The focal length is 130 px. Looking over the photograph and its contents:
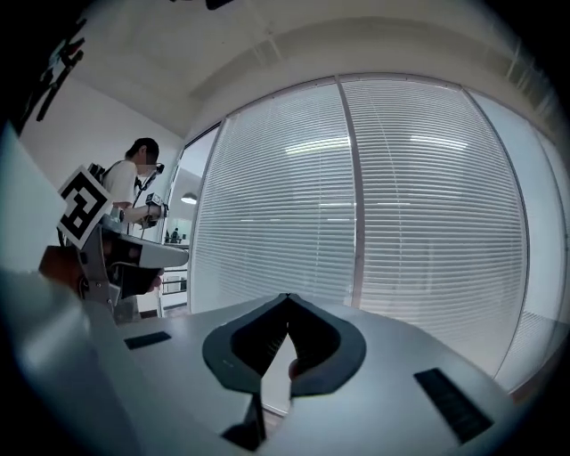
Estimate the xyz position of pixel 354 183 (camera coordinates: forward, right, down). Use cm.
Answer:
(50.8, 28.3, -17.7)

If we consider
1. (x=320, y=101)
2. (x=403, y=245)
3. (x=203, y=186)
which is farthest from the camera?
(x=203, y=186)

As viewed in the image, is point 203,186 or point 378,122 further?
point 203,186

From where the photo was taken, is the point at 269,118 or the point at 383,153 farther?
the point at 269,118

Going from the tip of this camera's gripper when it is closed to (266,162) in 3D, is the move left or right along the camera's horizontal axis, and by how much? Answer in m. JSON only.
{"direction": "left", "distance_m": 0.100}

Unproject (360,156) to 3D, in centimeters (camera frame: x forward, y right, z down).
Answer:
(50.4, 32.5, -30.3)

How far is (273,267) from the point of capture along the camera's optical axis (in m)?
0.607

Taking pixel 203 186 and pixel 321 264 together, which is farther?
pixel 203 186

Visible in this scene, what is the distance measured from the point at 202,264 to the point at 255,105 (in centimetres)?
130.4

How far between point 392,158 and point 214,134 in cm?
147.8

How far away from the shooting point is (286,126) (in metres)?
0.701

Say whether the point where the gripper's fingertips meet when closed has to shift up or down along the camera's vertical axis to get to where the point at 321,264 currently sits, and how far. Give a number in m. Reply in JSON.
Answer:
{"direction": "down", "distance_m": 0.105}

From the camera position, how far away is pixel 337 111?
0.580 metres

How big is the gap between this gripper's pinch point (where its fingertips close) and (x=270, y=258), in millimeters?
529

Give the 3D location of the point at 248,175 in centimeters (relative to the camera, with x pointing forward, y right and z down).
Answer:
(75.6, -21.8, -30.2)

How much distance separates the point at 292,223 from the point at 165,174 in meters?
1.842

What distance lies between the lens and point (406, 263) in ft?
1.259

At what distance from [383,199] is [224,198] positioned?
854 millimetres

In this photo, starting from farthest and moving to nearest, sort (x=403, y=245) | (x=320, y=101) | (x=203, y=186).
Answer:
(x=203, y=186) → (x=320, y=101) → (x=403, y=245)

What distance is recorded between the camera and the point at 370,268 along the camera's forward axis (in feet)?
1.436

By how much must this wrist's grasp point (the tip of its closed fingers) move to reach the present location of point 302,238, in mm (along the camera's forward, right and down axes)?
(469, 79, 1)

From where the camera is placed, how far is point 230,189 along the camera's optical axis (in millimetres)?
804

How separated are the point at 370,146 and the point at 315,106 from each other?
44.0cm

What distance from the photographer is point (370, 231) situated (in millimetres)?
456

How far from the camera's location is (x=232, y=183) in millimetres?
804

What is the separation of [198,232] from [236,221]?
401 mm

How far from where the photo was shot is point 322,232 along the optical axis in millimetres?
542
